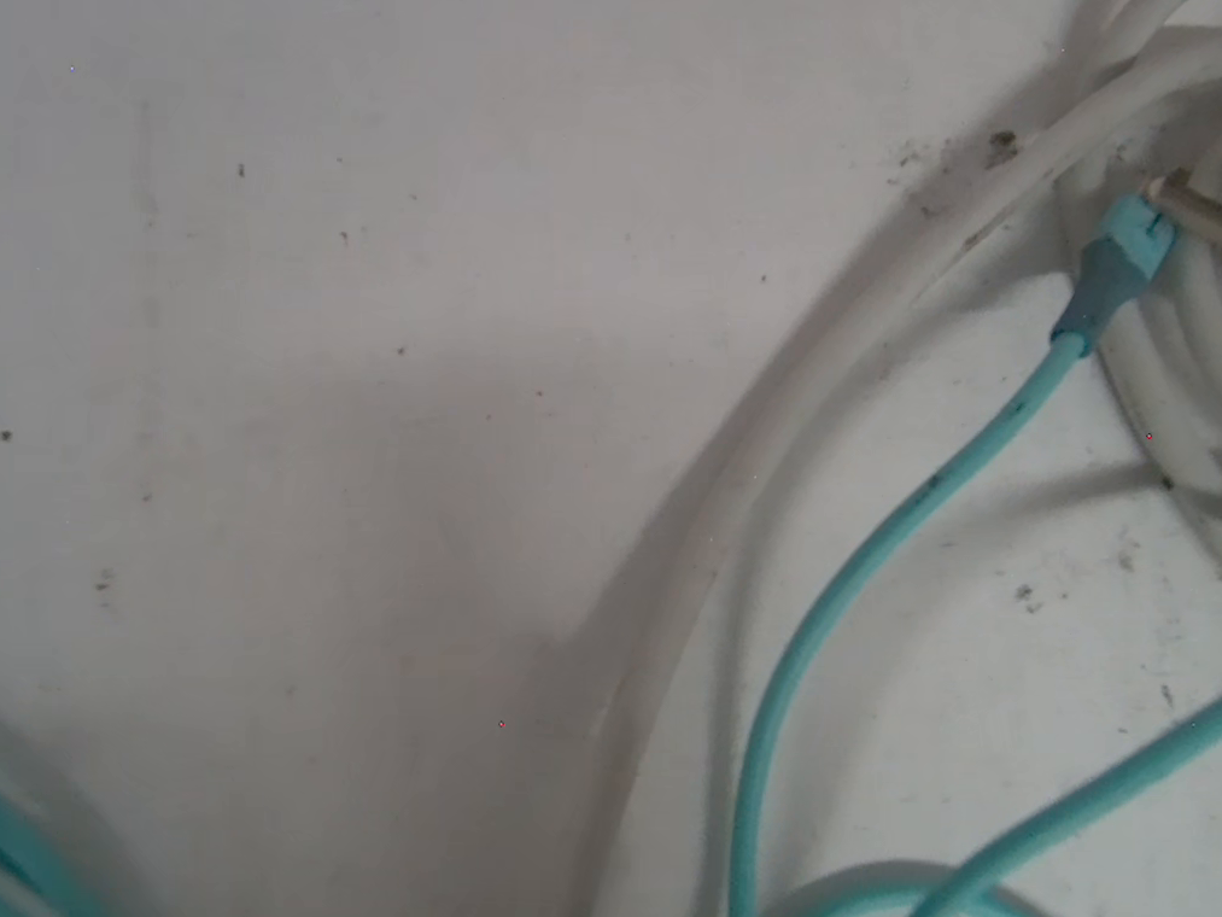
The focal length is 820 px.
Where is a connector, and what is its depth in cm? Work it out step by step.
Pixel: (1122, 261)
Edges: (1075, 336), (1153, 207)
Span in the image = √((1153 − 1075)² + (336 − 207)²) = 151 px
True span ≈ 2.4 cm
Distance = focal length × true span / span in the image = 820 × 2.4 / 151 = 13.0 cm
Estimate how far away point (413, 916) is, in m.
0.113
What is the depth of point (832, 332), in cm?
13.0
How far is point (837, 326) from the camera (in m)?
0.130
